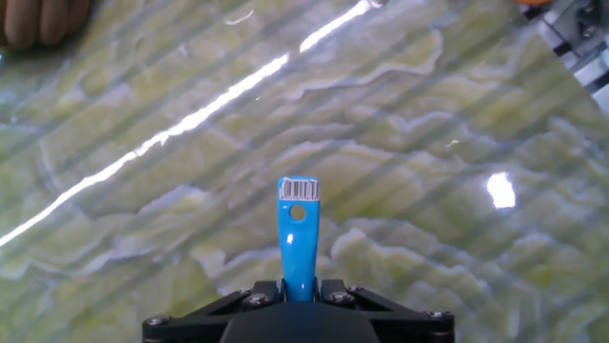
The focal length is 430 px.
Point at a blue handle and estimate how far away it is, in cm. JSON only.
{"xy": [297, 187], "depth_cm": 16.3}
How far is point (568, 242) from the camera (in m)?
0.326
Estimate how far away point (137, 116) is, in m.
0.379
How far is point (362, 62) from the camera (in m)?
0.369
